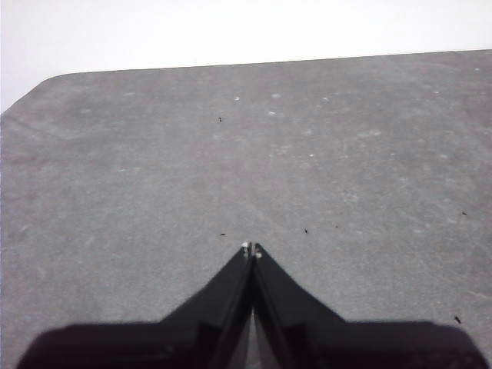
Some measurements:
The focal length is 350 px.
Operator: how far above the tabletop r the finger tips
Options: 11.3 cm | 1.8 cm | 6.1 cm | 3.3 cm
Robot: 11.3 cm
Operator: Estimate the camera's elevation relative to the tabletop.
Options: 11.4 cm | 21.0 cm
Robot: 21.0 cm
